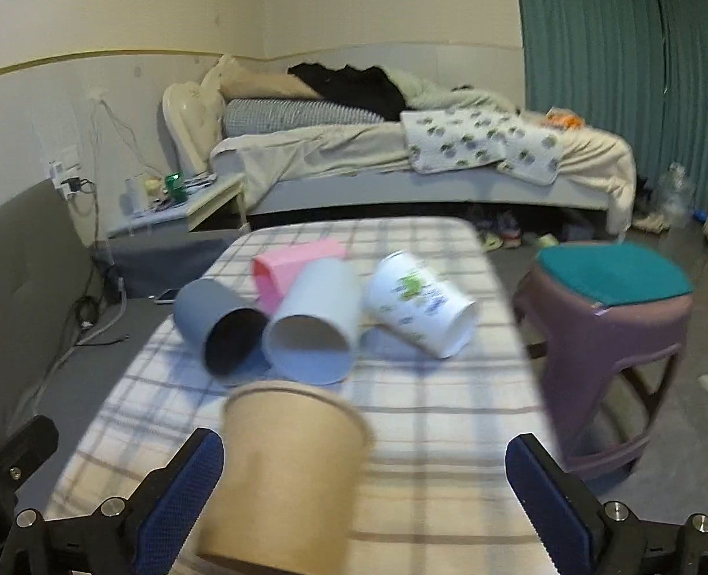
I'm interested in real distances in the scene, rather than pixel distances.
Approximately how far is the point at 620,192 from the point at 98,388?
196.5 cm

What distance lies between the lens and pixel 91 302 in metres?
0.82

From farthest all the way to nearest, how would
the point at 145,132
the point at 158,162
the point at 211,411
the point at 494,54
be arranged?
the point at 494,54 → the point at 158,162 → the point at 145,132 → the point at 211,411

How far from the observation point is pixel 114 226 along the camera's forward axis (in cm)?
109.8

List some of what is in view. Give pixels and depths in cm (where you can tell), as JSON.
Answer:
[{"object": "grey cup", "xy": [219, 326]}, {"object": "white cup", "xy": [315, 328]}, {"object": "plaid-covered desk", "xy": [440, 423], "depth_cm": 23.4}, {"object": "printed cup", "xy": [424, 311], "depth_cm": 27.4}, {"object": "brown paper cup", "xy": [287, 477], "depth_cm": 13.1}, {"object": "purple stool", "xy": [610, 336], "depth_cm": 40.0}]

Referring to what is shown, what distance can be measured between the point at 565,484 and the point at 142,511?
103 mm

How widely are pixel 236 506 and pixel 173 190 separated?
1.16m

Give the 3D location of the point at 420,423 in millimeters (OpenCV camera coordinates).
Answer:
(47, 95, 236)

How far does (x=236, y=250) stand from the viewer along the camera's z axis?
21.93 inches

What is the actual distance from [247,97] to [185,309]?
1733mm

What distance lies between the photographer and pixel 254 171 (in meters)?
1.49

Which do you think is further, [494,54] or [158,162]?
[494,54]

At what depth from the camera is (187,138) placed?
140.4 centimetres

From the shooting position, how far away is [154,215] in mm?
1061

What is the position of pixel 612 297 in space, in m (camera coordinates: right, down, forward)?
(0.367, 0.002, 0.413)

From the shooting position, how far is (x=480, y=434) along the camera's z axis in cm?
21.9

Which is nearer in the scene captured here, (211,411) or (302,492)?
(302,492)

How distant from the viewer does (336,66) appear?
2453 mm
